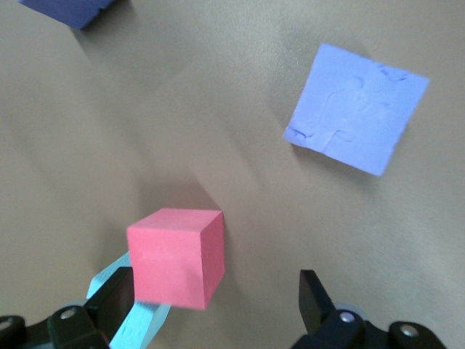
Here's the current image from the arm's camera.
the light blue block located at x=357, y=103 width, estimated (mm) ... 60
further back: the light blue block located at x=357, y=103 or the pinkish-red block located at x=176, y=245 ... pinkish-red block
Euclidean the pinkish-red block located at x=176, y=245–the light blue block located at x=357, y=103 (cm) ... 15.1
